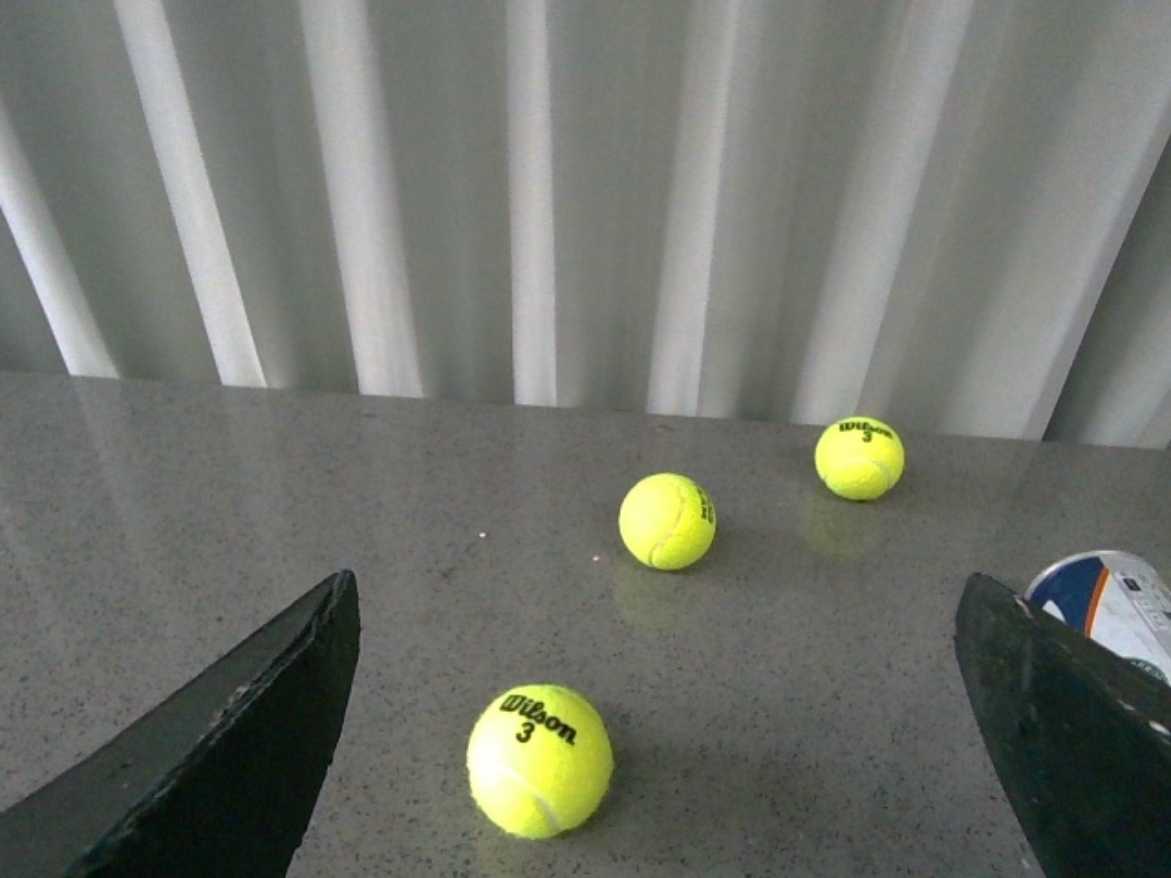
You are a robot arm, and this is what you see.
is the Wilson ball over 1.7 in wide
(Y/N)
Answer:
Y
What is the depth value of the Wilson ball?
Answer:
12.6 in
